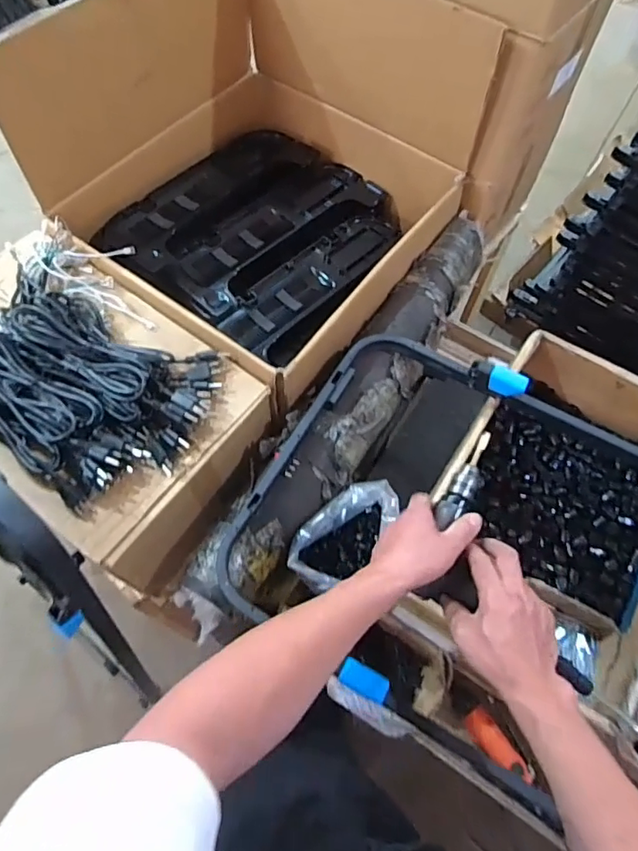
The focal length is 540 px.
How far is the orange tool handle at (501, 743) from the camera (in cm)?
81.7
